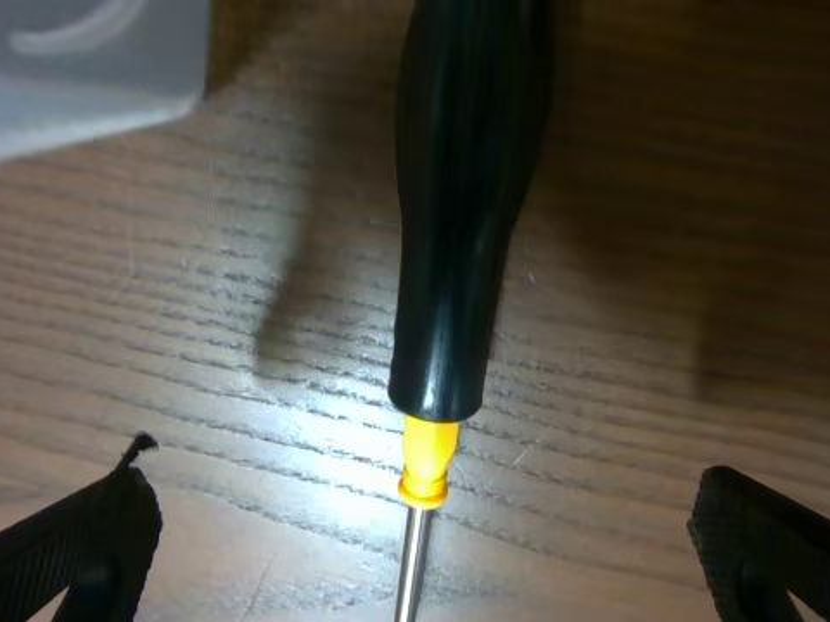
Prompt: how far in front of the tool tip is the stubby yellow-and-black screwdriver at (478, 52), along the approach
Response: ~15 mm

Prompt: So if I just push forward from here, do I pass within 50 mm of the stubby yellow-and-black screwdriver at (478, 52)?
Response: no

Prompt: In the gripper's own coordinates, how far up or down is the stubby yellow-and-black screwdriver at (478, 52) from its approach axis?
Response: up: 71 mm

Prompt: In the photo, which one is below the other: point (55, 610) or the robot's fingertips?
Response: point (55, 610)

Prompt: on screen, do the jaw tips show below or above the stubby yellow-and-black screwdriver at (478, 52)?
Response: below

